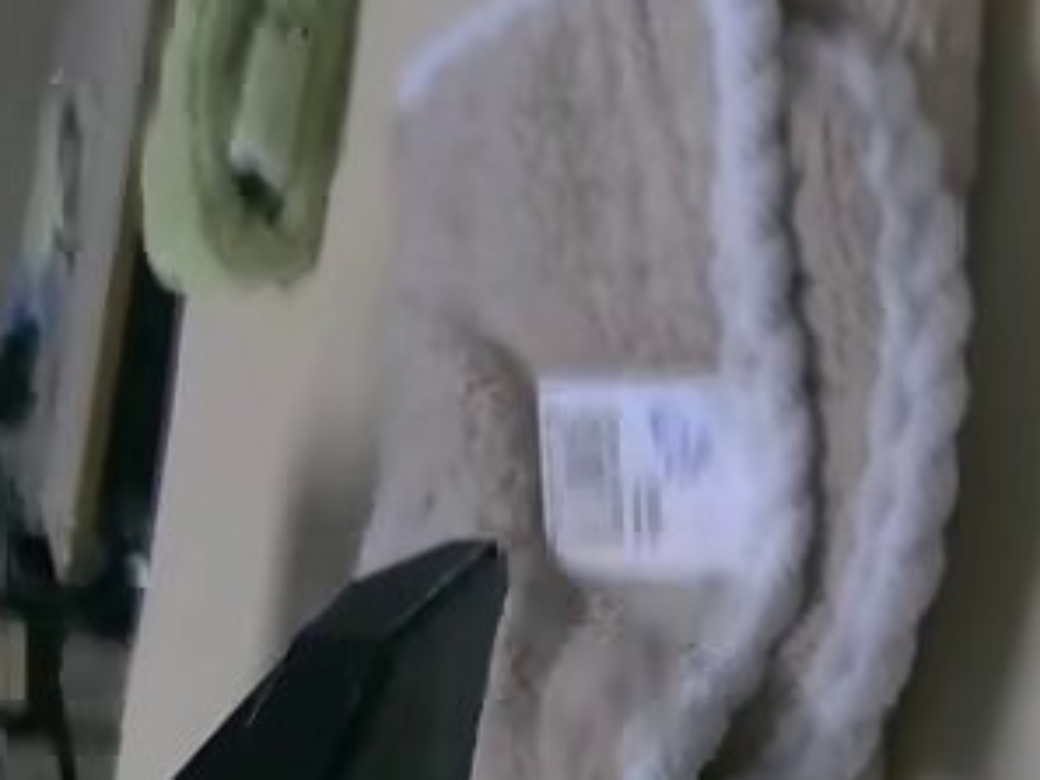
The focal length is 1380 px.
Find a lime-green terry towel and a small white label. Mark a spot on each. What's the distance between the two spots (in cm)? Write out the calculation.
Lime-green terry towel: pixel (250, 110), depth ≈ 45.4 cm
Small white label: pixel (646, 484), depth ≈ 18.4 cm
Difference across the image ≈ 19.2 cm
Depth difference = 45.4 - 18.4 = 27.0 cm
Distance = sqrt(difference across the image^2 + depth difference^2) = sqrt(19.2^2 + 27.0^2) = 33.1 cm
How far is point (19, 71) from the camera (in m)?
1.945
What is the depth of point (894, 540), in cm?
15.5
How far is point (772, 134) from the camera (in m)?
0.164
